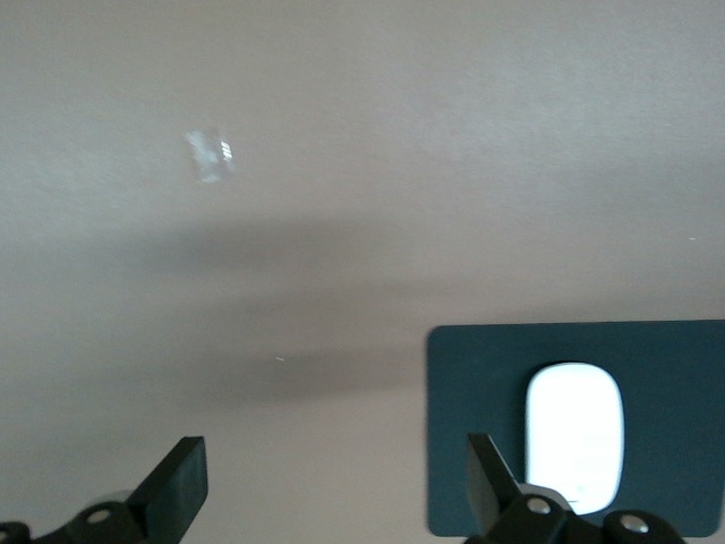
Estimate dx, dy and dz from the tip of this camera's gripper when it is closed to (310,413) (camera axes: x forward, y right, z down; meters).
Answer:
(0.138, -0.028, 0.031)

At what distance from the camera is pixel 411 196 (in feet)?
0.879

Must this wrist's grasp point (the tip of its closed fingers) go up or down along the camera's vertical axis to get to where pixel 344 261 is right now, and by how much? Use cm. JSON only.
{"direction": "up", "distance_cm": 7.2}

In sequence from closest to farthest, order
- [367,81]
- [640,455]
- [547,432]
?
[367,81]
[547,432]
[640,455]

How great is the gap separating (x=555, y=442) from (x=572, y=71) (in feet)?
0.737

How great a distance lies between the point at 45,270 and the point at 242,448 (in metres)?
0.178

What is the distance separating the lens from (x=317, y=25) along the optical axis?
9.77 inches

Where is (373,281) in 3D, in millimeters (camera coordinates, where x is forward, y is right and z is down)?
(280, 5, 3)

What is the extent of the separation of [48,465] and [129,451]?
0.064 meters

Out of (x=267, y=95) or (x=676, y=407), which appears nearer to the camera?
(x=267, y=95)

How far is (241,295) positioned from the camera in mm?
285

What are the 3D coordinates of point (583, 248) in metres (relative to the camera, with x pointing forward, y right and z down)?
(0.271, 0.135, -0.017)

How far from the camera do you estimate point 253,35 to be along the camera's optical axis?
0.251 metres

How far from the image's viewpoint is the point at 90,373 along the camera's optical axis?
30.1 cm

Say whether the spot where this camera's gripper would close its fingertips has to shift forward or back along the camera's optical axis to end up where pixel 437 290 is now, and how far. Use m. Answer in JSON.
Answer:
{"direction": "forward", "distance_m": 0.116}

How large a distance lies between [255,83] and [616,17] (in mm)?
207

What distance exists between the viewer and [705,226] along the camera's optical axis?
26.5 cm

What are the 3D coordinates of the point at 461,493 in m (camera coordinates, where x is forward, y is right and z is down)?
(0.311, 0.068, 0.154)

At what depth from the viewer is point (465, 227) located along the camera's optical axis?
0.888 ft

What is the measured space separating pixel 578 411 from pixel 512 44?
22.4cm

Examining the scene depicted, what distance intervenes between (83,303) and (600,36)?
0.358 metres

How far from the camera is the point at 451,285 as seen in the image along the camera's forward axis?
0.915ft

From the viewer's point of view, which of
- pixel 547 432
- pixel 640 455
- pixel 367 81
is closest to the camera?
pixel 367 81

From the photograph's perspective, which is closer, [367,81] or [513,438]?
[367,81]

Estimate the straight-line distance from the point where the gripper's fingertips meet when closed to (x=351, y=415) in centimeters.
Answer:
14.1

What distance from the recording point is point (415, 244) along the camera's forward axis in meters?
0.274

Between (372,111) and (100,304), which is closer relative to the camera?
(372,111)
